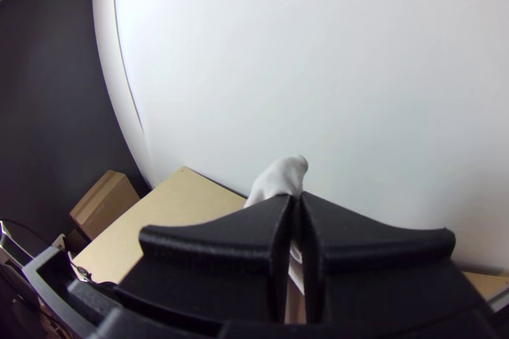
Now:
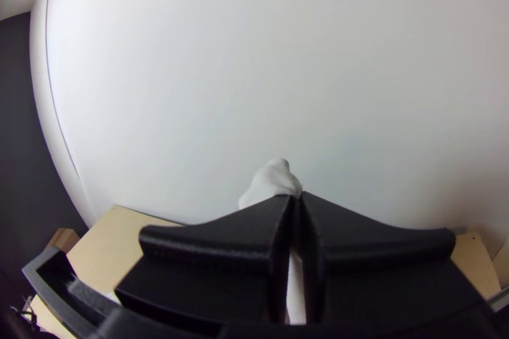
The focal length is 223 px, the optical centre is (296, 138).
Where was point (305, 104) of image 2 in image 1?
[435, 143]
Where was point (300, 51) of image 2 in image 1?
[449, 93]
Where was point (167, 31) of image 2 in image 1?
[296, 17]
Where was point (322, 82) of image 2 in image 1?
[456, 128]
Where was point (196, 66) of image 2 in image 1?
[330, 69]
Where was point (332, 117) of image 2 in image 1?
[452, 160]
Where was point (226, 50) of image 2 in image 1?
[372, 64]
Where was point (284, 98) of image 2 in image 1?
[418, 131]
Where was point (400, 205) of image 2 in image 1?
[468, 239]
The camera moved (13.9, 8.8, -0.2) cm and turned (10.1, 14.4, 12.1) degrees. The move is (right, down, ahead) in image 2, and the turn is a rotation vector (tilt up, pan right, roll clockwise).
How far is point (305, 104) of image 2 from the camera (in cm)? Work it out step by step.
Match in image 1: (435, 143)
Lens distortion: too large to triangulate
Depth by eye ≈ 38.3 cm
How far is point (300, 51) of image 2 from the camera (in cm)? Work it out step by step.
Match in image 1: (449, 93)
Lens distortion: too large to triangulate
Depth by eye ≈ 34.7 cm
